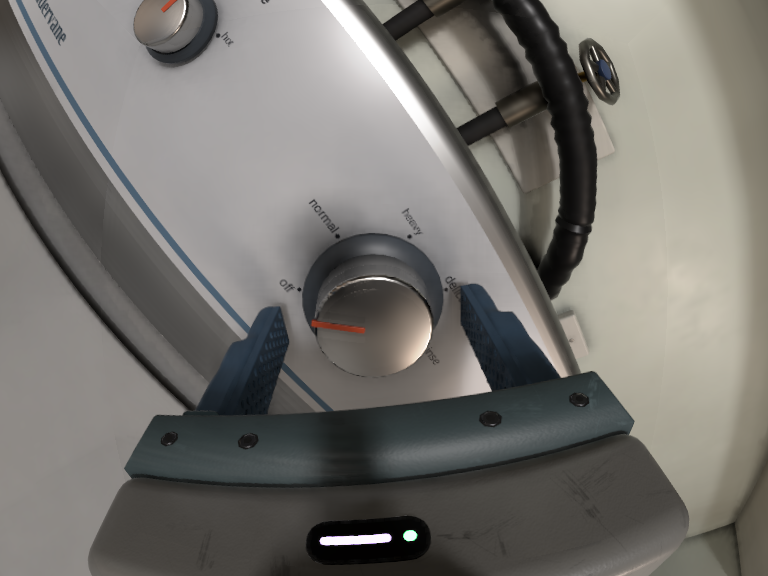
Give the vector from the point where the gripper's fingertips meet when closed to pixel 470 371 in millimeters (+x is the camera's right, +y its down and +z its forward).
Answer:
(55, 36, 36)

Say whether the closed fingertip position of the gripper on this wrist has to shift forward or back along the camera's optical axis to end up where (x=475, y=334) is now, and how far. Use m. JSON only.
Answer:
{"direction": "back", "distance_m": 0.027}

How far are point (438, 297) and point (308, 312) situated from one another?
6.3cm

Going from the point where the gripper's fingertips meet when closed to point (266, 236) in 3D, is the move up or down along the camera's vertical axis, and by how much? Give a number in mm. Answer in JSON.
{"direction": "up", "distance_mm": 36}

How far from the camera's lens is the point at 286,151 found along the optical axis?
14.6cm

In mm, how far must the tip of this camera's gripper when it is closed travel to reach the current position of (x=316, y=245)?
41

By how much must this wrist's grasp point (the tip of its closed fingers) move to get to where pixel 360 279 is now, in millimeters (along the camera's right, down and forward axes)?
(-4, -16, -23)

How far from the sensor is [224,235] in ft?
0.53

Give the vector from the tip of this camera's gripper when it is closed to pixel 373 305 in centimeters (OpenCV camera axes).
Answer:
(0.1, -0.5, -1.8)

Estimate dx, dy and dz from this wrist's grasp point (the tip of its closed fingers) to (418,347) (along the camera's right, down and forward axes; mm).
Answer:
(20, 14, -9)

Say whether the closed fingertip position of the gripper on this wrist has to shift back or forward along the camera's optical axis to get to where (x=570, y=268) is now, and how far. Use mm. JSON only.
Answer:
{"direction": "forward", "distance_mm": 104}

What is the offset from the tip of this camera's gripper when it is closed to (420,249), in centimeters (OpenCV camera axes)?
(2.3, -3.0, 0.5)

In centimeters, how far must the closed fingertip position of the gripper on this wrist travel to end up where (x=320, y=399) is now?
7.3

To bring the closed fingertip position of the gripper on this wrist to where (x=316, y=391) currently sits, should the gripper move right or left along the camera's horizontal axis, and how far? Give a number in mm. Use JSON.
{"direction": "left", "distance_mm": 33}

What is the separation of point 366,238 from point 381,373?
0.199 ft

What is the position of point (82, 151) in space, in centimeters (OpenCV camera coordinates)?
(-16.1, -7.3, 13.6)

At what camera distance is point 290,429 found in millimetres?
71

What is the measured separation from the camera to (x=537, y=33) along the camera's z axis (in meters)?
0.17

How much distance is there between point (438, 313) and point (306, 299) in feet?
0.21

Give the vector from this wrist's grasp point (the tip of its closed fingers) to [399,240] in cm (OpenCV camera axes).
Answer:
(1.2, -3.4, -0.2)
